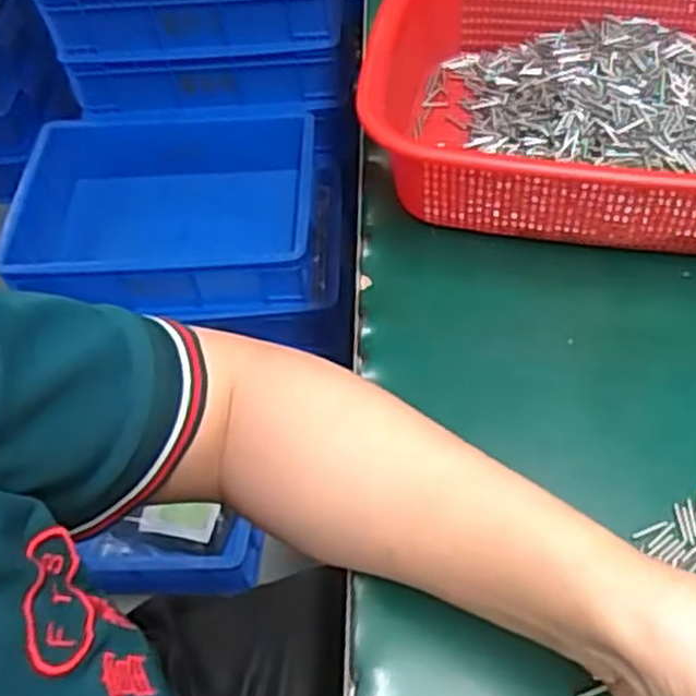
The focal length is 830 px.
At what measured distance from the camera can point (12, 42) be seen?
1.479m

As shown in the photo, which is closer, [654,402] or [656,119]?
[654,402]

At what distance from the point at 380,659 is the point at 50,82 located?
1417mm

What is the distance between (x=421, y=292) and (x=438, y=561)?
0.179 m

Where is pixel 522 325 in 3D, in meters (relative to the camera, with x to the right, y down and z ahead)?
(0.092, -0.012, 0.432)

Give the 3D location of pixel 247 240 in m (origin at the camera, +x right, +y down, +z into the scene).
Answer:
(-0.160, -0.174, 1.346)

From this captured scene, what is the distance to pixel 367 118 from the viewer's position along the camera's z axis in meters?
0.424

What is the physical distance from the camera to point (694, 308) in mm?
428

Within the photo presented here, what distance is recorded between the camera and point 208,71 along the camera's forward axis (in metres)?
1.198

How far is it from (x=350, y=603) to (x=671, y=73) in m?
0.356

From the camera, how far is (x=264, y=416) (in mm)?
349

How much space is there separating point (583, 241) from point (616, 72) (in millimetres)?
115

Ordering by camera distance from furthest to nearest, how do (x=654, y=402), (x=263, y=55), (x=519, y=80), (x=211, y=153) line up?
(x=211, y=153) > (x=263, y=55) > (x=519, y=80) > (x=654, y=402)

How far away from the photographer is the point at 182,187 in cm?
132.3

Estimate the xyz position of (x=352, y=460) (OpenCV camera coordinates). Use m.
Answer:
(0.002, 0.044, 0.326)

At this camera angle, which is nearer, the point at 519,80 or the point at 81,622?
the point at 81,622

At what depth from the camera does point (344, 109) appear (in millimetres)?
1242

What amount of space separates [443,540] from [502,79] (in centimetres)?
34.6

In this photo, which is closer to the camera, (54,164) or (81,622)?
(81,622)

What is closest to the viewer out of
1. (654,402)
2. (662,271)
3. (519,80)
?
(654,402)

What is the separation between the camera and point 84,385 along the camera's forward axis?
0.314 metres

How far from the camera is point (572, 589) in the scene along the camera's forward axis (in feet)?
0.885

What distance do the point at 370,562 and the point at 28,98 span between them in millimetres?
1406
